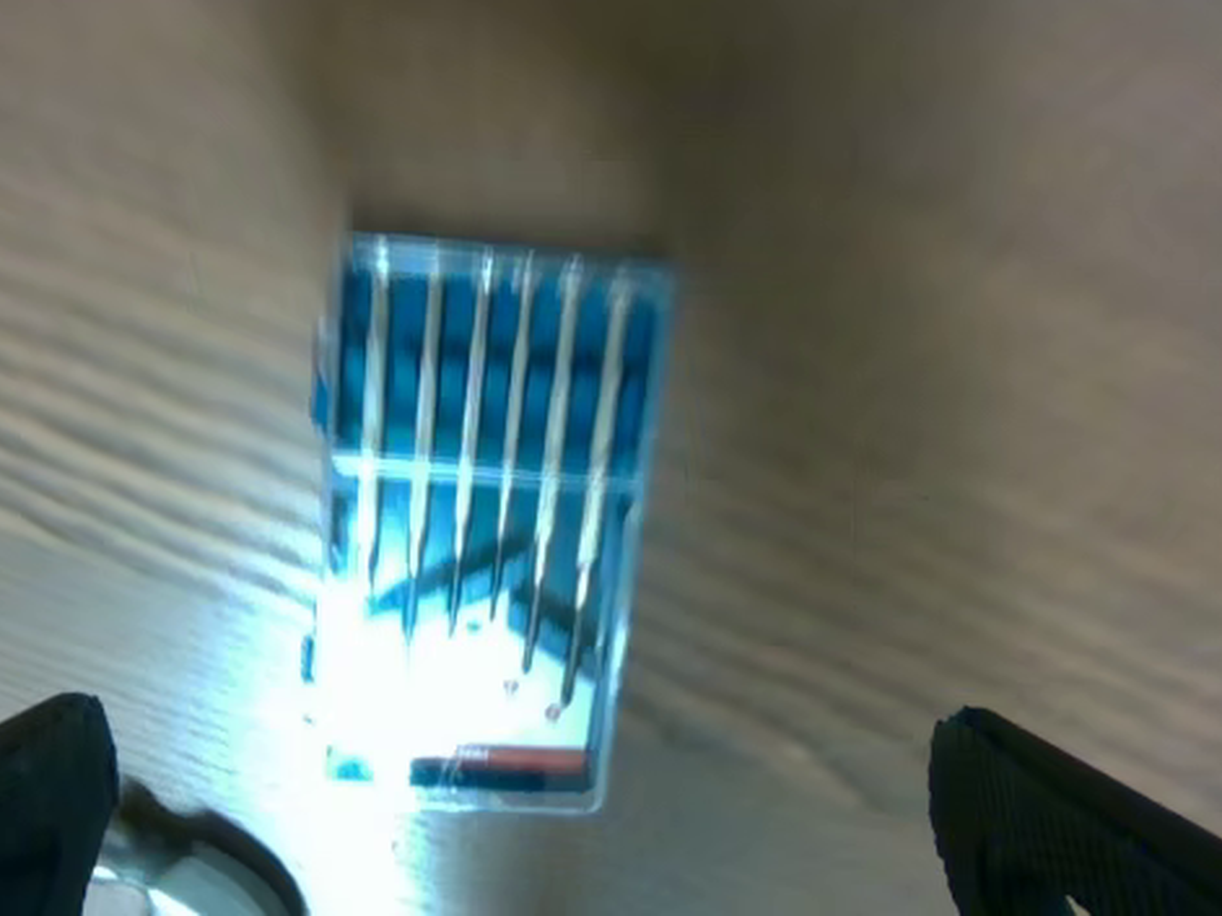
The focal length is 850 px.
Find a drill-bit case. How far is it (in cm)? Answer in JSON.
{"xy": [486, 341], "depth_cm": 18.3}
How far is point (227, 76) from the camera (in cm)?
17.5
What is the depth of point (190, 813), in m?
0.219
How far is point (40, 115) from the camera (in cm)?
17.5
